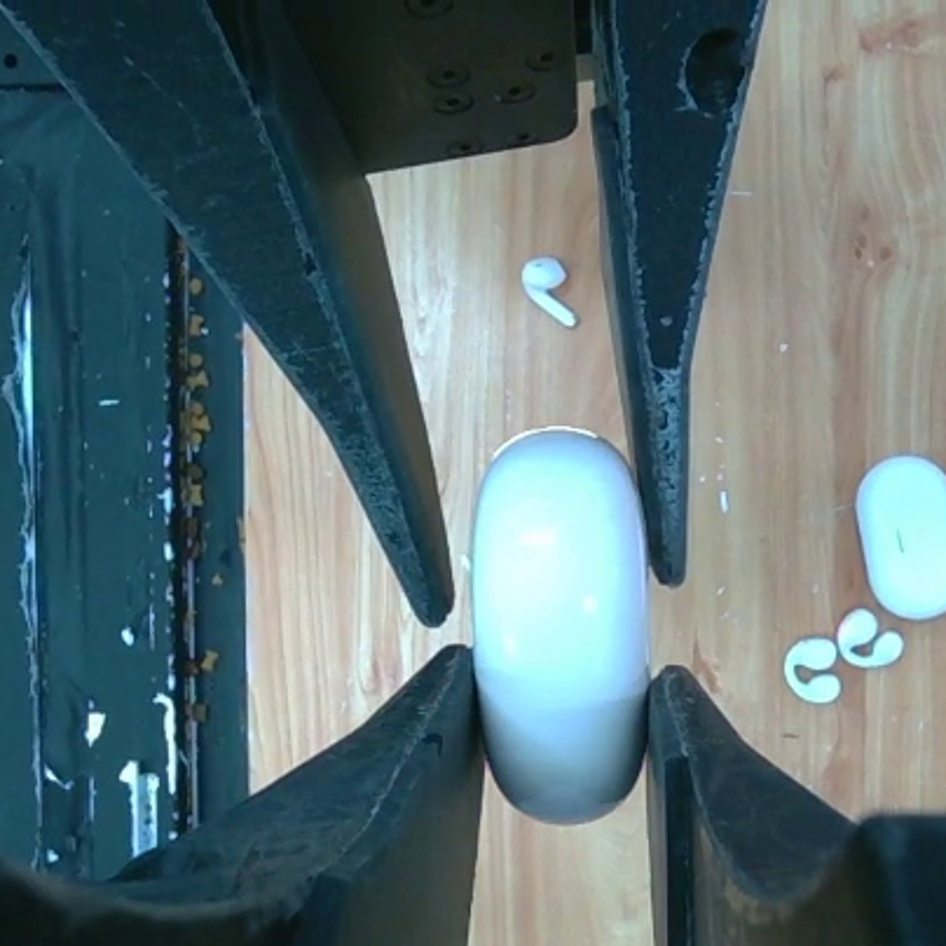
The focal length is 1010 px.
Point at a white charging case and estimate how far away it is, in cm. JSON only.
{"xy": [560, 614], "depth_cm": 12.2}
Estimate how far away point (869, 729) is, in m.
0.436
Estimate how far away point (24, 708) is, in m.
0.453
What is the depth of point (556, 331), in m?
0.436
